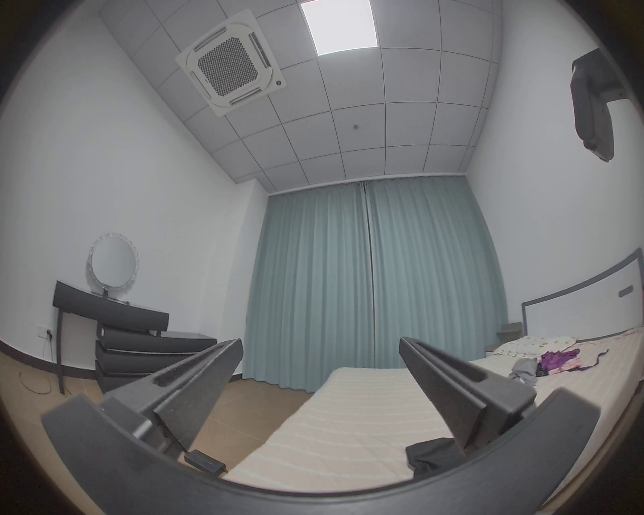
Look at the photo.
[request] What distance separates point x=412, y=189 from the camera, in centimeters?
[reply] 227.8
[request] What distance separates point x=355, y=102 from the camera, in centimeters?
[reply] 144.7
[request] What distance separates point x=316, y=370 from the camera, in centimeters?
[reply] 173.5
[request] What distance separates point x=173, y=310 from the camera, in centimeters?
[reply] 152.6
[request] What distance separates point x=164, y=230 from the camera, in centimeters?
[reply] 147.5
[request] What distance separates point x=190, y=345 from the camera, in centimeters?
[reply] 133.8
